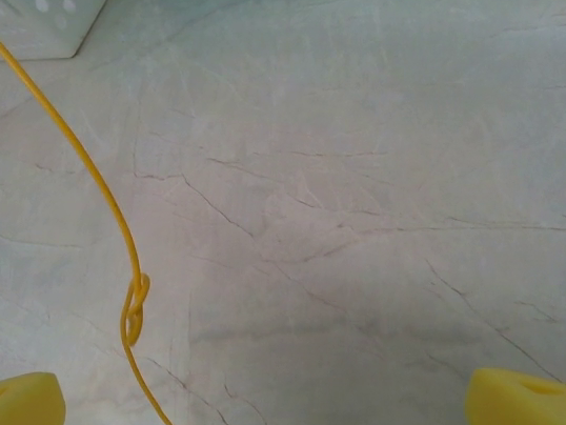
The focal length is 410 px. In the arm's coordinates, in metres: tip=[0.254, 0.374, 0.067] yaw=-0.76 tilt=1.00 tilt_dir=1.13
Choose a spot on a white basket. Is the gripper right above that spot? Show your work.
White basket: at (42, 19)
Spot straight below the gripper: (335, 407)
Offset right in the picture ≈ -0.178 m
Offset up in the picture ≈ 0.260 m
Picture right, in the arm's axes = (cos(yaw), sin(yaw)) = (cos(-0.76), sin(-0.76)) = (0.725, -0.689)
Picture up, in the arm's axes = (-sin(yaw), cos(yaw)) = (0.689, 0.725)
Move = offset right × picture right + offset up × picture up = -0.178 × (0.725, -0.689) + 0.260 × (0.689, 0.725) = (0.050, 0.311) m
Target = tip + move = (0.254, 0.374) + (0.050, 0.311) = (0.304, 0.685) m
Length of the move = √(0.050² + 0.311²) = 0.315 m
Lined up (within 0.02 m)? 0.315 ≥ 0.02, so no
